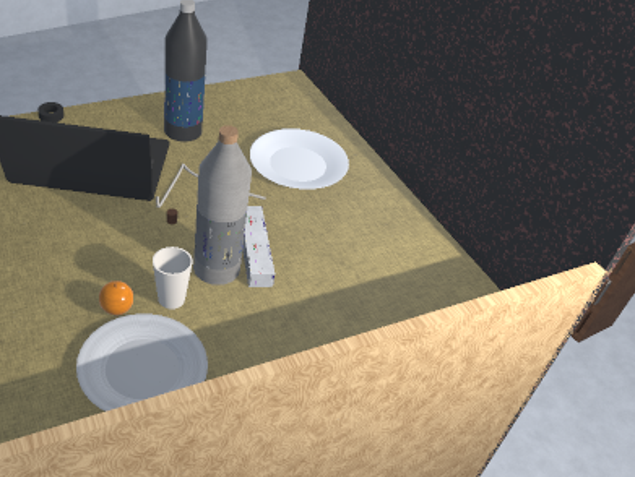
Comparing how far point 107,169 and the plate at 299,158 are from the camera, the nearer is point 107,169.
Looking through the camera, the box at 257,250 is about 134 centimetres away.
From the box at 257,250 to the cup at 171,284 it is 21 centimetres.
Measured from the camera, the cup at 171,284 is 119 centimetres away.
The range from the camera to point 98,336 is 116 centimetres.
